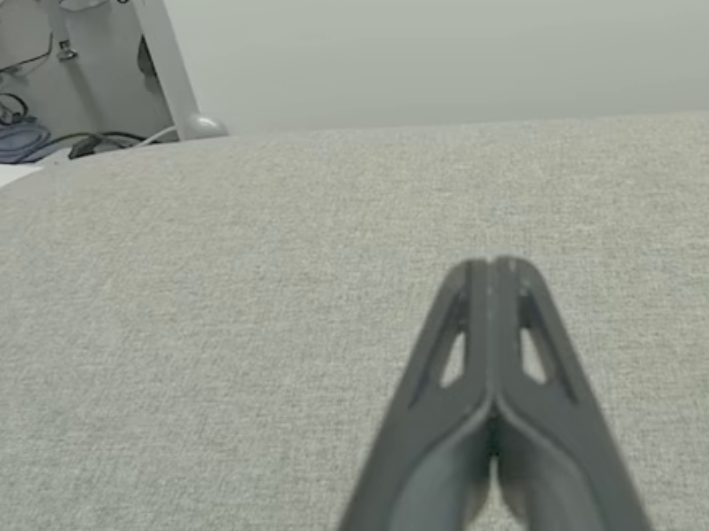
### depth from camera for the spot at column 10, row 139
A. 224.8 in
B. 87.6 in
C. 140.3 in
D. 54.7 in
D

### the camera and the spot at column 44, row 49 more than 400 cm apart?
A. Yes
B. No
B

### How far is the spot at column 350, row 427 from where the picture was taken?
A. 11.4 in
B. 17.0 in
A

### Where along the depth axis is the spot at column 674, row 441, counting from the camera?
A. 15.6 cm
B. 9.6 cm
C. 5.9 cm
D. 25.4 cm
D

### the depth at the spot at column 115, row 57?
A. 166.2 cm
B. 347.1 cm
A

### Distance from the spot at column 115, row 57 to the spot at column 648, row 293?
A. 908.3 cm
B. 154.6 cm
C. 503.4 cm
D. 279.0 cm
B

